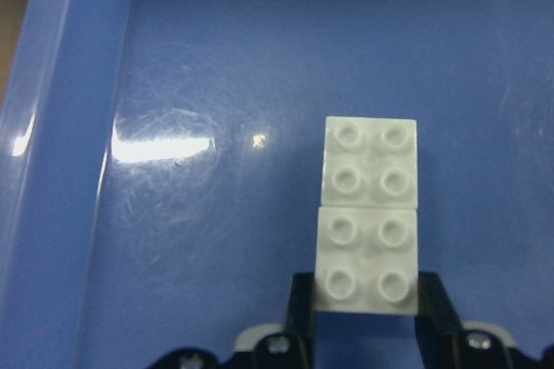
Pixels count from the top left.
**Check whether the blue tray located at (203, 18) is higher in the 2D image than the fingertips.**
Yes.

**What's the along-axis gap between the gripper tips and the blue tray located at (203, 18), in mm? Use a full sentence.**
Looking down the gripper's axis, the fingertips are behind the blue tray located at (203, 18) by 59 millimeters.

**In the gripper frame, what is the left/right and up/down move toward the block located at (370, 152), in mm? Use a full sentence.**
The sideways and vertical offset from the gripper's axis to the block located at (370, 152) is 2 millimeters right and 50 millimeters up.

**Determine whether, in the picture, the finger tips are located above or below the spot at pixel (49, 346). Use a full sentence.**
In the picture, the finger tips are above the spot at pixel (49, 346).

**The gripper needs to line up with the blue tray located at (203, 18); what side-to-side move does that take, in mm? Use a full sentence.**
Laterally, the blue tray located at (203, 18) lies away from the gripper tips by 67 millimeters left.

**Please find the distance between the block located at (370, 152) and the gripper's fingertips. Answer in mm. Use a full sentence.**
The block located at (370, 152) is located 51 millimeters from the end effector's fingertips.

